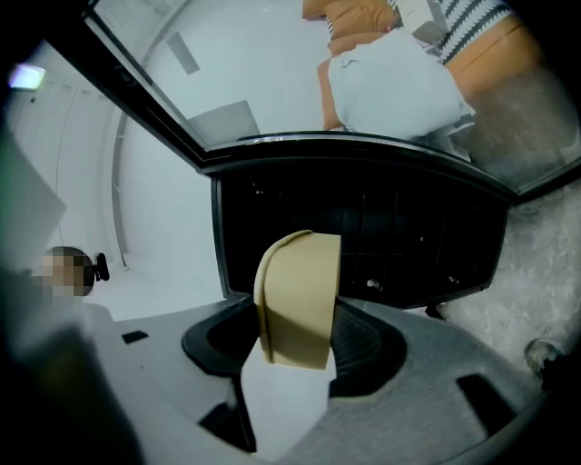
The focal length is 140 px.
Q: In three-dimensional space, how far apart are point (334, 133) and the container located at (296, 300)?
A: ~23.9 centimeters.
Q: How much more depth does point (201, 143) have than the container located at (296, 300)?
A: ~12.3 centimeters.
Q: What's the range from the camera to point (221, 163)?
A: ~23.8 centimeters.
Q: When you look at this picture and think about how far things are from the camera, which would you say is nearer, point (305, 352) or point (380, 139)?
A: Point (305, 352).
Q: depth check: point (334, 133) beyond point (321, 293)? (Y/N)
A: Y.
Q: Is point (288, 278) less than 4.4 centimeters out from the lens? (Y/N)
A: N.
